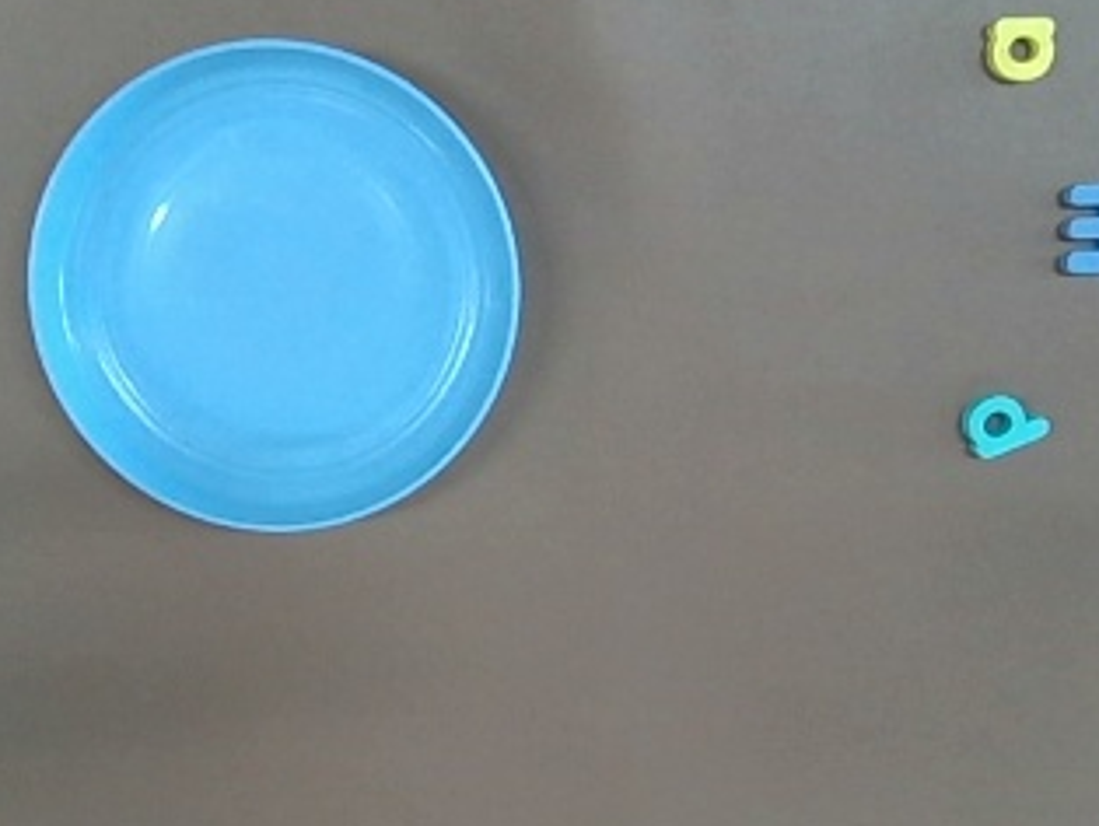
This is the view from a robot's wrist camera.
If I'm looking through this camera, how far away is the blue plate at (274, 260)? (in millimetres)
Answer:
562 millimetres
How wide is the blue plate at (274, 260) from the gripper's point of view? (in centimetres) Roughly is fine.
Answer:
20 centimetres
